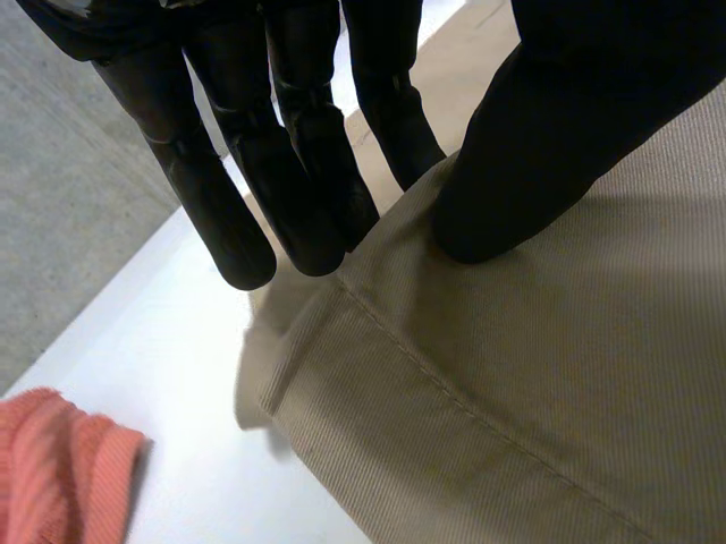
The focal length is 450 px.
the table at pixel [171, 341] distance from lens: 28.2 centimeters
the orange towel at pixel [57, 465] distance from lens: 18.8 centimeters
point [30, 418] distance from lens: 20.6 centimeters
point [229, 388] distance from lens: 20.8 centimeters
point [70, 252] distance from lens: 51.8 centimeters
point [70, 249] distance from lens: 51.8 centimeters
